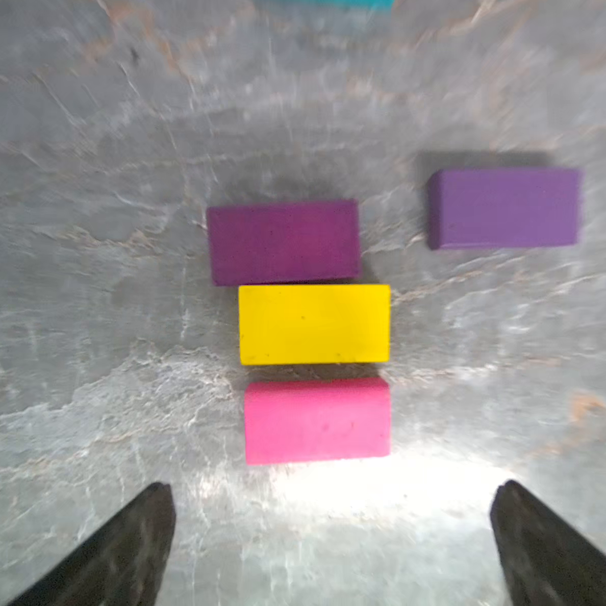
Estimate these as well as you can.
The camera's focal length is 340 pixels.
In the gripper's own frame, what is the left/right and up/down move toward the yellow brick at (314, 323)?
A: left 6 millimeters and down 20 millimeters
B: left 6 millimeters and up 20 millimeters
B
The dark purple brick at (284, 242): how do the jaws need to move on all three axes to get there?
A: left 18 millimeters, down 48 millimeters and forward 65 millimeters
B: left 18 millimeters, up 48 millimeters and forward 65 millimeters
B
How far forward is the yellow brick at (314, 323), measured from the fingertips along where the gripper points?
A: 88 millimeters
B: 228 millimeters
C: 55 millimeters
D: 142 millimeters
C
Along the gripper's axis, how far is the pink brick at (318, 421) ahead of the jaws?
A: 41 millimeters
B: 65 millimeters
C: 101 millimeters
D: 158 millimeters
A
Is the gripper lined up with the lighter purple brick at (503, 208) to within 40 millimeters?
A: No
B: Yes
A
